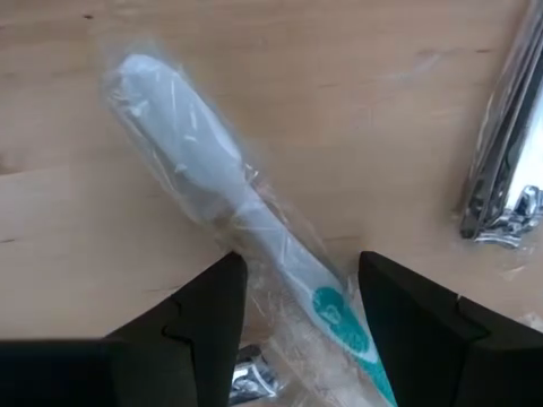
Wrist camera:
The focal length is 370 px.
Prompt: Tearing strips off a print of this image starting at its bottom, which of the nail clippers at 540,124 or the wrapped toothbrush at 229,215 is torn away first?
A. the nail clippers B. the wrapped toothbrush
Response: B

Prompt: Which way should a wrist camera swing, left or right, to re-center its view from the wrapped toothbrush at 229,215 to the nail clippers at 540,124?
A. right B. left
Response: A

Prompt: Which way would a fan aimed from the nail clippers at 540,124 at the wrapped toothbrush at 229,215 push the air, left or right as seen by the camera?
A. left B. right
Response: A

